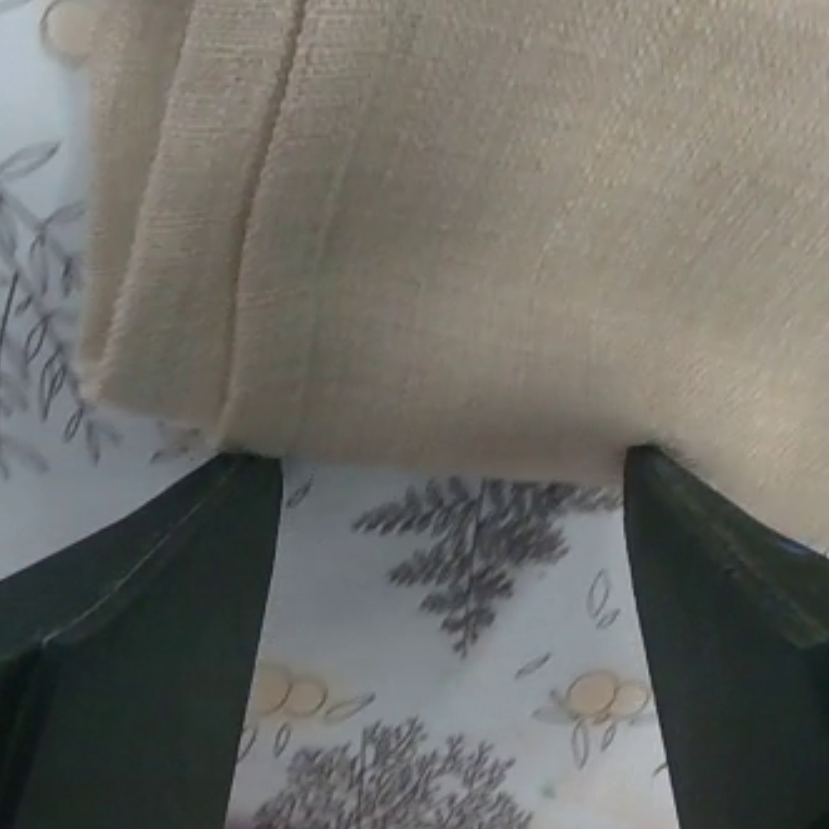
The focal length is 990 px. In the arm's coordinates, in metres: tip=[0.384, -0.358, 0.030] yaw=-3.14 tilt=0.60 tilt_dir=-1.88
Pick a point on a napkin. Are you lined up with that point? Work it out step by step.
Napkin: at (627, 164)
Where the gripper would land if lowered straight down: (446, 464)
Offset right in the picture ~ 0.023 m
Offset up in the picture ~ 0.046 m
Picture right, in the arm's axes = (cos(yaw), sin(yaw)) = (cos(-3.14), sin(-3.14)) = (-1.000, -0.002)
Picture up, in the arm's axes = (-sin(yaw), cos(yaw)) = (0.002, -1.000)
Move = offset right * picture right + offset up * picture up = 0.023 * (-1.000, -0.002) + 0.046 * (0.002, -1.000) = (-0.023, -0.046) m
Target = tip + move = (0.384, -0.358) + (-0.023, -0.046) = (0.361, -0.404) m
Length of the move = sqrt((-0.023)**2 + (-0.046)**2) = 0.051 m
Lined up (within 0.02 m)? 0.051 >= 0.02, so no
